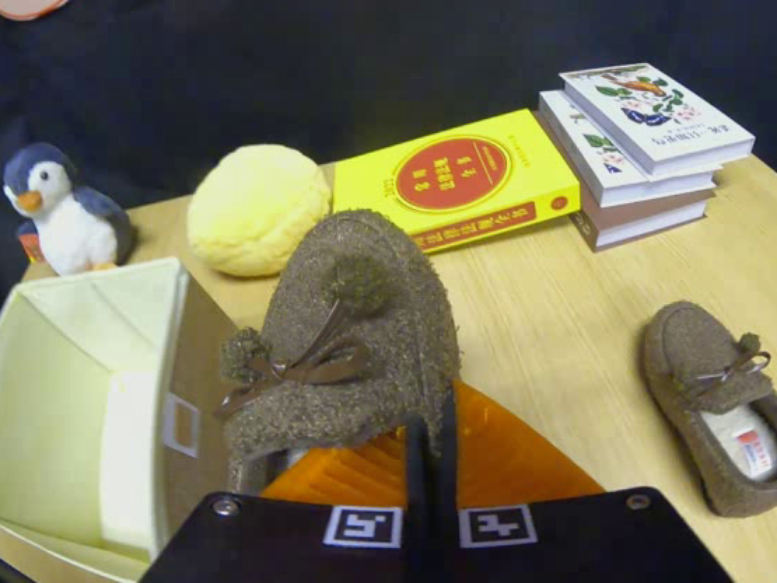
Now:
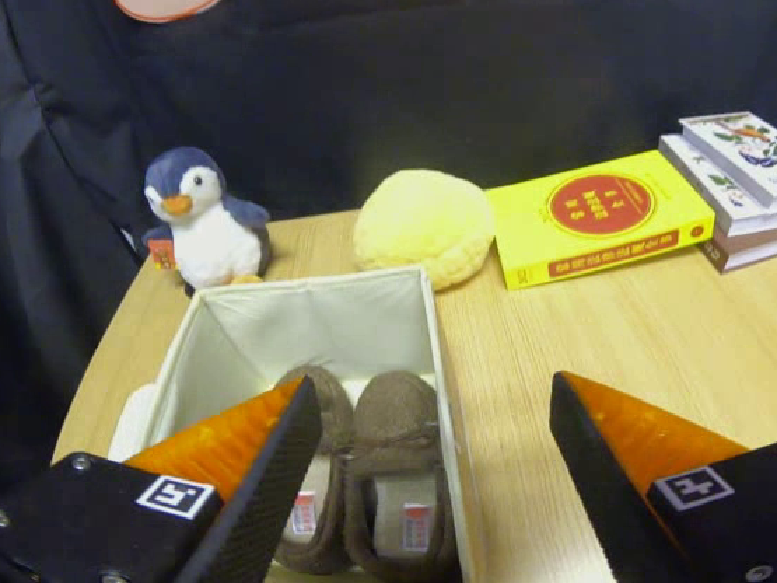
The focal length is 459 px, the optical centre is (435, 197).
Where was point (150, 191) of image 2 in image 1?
[7, 189]
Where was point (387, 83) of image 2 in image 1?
[237, 56]
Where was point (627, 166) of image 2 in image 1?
[491, 127]
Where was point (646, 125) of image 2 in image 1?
[530, 81]
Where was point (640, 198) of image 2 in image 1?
[495, 165]
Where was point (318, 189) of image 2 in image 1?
[189, 170]
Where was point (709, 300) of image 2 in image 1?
[573, 283]
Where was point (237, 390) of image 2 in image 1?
[70, 380]
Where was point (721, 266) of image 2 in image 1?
[594, 243]
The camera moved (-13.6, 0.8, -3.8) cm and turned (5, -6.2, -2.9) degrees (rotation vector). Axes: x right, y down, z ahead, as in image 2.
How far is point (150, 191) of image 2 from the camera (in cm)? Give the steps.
Same point in image 1: (7, 189)
Lens distortion: too large to triangulate
Estimated depth ≈ 47.3 cm
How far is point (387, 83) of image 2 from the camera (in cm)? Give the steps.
Same point in image 1: (237, 56)
Lens distortion: too large to triangulate
Estimated depth ≈ 68.4 cm
